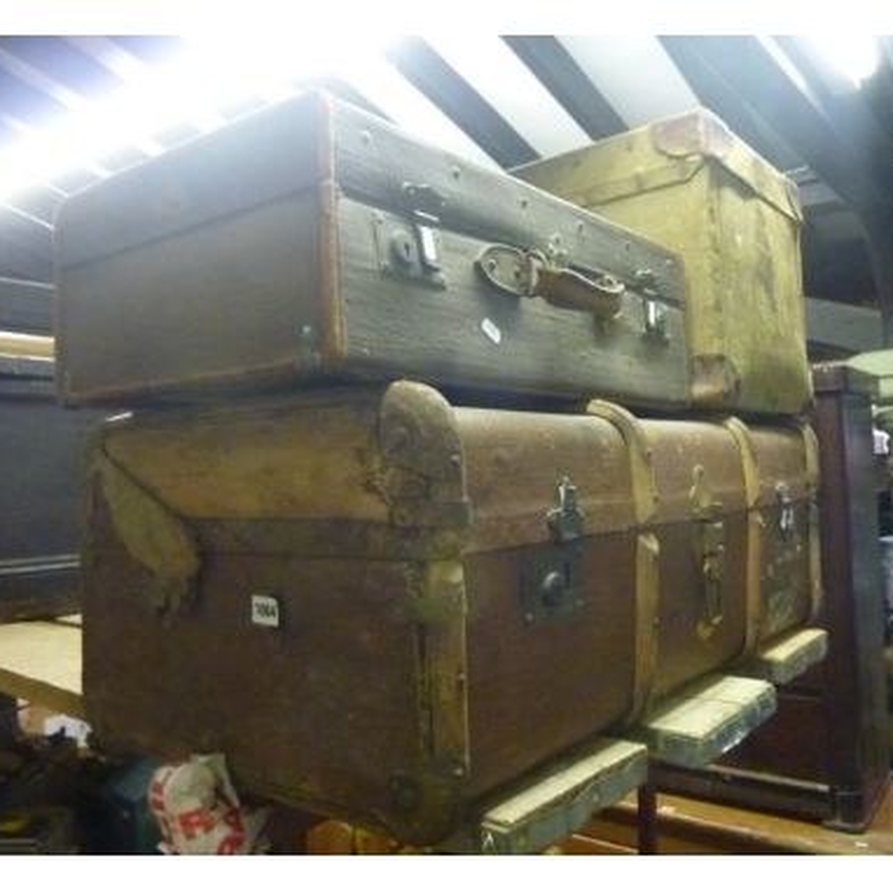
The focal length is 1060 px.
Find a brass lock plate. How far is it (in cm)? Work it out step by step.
Position in the image: (552, 583)
Endpoints: (538, 622), (566, 543)
Apparent span = √((566 − 538)² + (622 − 543)²) = 84 px
Physical span ≈ 7.5 cm
Distance = focal length × physical span / apparent span = 1060 × 7.5 / 84 = 94.6 cm
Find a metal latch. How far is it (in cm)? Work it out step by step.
Position in the image: (709, 550)
Endpoints: (702, 466), (714, 630)
Apparent span = √((714 − 702)² + (630 − 466)²) = 164 px
Physical span ≈ 18.5 cm
Distance = focal length × physical span / apparent span = 1060 × 18.5 / 164 = 119.6 cm
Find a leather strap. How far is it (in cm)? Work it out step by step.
Position in the image: (641, 552)
Endpoints: (627, 410), (641, 716)
Apparent span = √((641 − 627)² + (716 − 410)²) = 306 px
Physical span ≈ 31.2 cm
Distance = focal length × physical span / apparent span = 1060 × 31.2 / 306 = 108.1 cm
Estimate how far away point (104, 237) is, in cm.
100.8
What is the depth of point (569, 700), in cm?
96.8
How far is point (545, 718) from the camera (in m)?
0.937
